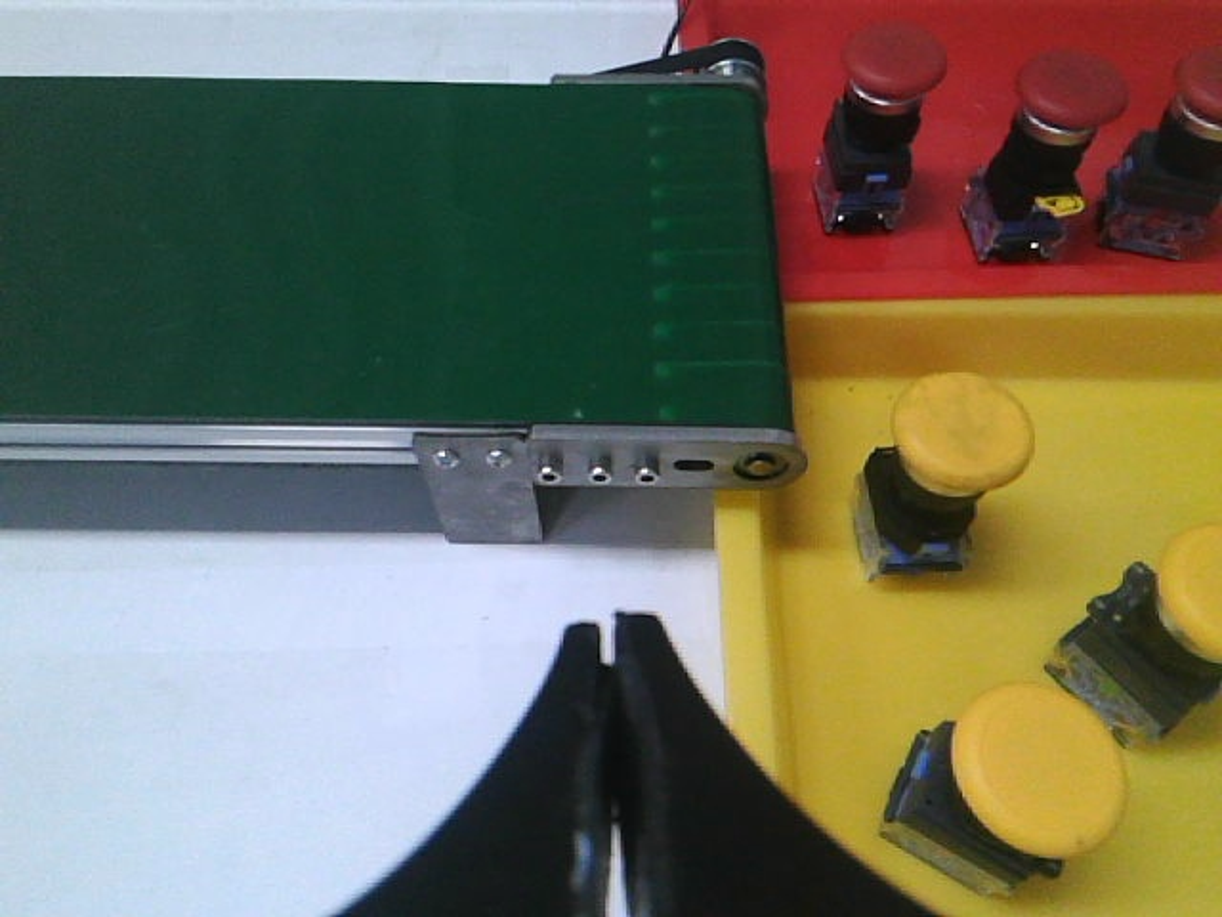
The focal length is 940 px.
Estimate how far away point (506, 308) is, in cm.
29.3
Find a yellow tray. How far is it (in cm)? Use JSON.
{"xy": [846, 663], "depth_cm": 30.3}
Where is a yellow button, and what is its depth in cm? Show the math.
Position in the image: (1037, 765)
Endpoints: (985, 825), (1095, 714)
Apparent size = sqrt((1095 - 985)^2 + (825 - 714)^2) = 156 px
Real size: about 3.8 cm
Depth = focal length * real size / apparent size = 940 * 3.8 / 156 = 22.9 cm
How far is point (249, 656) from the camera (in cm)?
30.9
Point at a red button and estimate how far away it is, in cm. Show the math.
Position in the image: (892, 58)
Endpoints: (851, 76), (941, 46)
Apparent size = sqrt((941 - 851)^2 + (76 - 46)^2) = 95 px
Real size: about 3.6 cm
Depth = focal length * real size / apparent size = 940 * 3.6 / 95 = 35.6 cm
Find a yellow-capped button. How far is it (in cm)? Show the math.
Position in the image: (1190, 568)
Endpoints: (1189, 530), (1189, 646)
Apparent size = 646 - 530 = 116 px
Real size: about 3.0 cm
Depth = focal length * real size / apparent size = 940 * 3.0 / 116 = 24.3 cm
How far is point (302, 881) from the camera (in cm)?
27.4
